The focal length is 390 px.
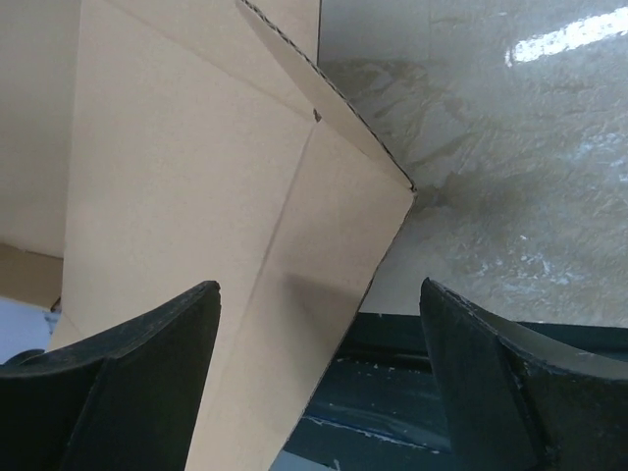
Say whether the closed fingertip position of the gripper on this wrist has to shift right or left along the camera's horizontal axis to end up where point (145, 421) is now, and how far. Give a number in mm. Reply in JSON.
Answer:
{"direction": "left", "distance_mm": 39}

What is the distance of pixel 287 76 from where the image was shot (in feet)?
0.51

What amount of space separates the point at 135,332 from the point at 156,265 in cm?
15.4

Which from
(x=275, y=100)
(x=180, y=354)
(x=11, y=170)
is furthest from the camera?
(x=11, y=170)

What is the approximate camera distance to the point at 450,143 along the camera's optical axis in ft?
0.73

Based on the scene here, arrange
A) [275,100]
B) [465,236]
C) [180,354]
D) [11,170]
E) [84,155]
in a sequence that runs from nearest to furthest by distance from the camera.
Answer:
1. [180,354]
2. [275,100]
3. [465,236]
4. [84,155]
5. [11,170]

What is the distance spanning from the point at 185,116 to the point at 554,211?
0.643 feet

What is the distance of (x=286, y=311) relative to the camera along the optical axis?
0.18 m

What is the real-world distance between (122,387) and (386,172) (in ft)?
0.34

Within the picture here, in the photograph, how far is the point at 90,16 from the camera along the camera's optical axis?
21.8cm

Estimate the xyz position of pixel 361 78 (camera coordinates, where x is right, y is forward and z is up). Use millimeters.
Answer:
(25, 243, 103)

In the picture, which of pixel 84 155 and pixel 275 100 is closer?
pixel 275 100

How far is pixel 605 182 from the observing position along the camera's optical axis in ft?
0.60

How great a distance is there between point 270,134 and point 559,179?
0.483ft

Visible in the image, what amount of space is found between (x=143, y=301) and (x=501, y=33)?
0.26 metres

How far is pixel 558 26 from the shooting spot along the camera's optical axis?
0.18 m

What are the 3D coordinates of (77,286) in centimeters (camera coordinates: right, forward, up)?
(-19.4, 30.3, -3.5)

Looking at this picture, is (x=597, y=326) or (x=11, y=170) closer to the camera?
(x=597, y=326)

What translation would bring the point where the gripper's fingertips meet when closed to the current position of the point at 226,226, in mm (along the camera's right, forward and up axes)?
(-46, 44, 26)

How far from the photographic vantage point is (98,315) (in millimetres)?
293

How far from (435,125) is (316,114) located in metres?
0.10

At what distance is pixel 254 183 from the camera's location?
17.7 cm

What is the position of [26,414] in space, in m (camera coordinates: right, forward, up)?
(-0.042, 0.054, -0.025)

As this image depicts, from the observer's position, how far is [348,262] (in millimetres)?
154

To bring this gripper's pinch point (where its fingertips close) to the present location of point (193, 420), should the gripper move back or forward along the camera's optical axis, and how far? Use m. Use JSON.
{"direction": "back", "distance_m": 0.028}

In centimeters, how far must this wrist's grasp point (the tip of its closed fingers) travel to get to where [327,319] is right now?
2.2

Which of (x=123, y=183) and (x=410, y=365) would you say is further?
(x=410, y=365)
